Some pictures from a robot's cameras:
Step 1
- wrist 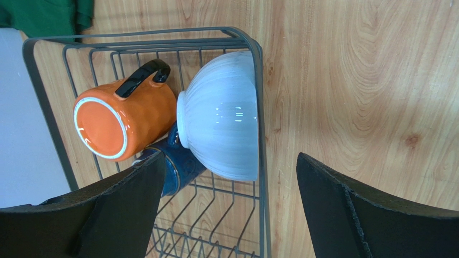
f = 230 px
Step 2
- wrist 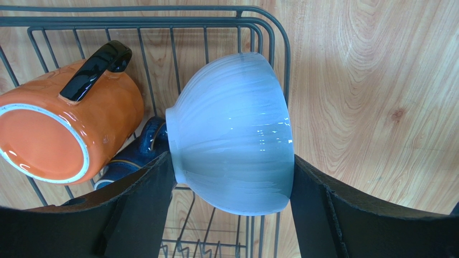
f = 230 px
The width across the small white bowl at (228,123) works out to 2.9 inches.
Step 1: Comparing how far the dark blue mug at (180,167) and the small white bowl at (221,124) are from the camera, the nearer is the small white bowl.
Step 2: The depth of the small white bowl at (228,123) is 5.0 inches.
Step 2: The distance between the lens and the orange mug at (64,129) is 6.3 inches.
